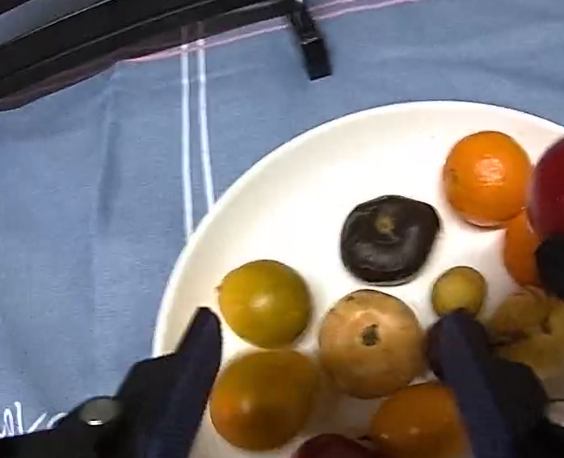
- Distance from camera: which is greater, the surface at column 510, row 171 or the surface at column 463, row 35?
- That would be the surface at column 463, row 35.
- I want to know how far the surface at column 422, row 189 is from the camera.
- 24.9 cm or so.
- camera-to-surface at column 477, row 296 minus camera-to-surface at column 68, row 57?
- Estimated -14.3 cm.
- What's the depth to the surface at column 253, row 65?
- 34.6 cm.
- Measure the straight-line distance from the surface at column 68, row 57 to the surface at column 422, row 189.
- ~28.1 cm
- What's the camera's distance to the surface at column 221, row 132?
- Somewhere near 31.4 cm.
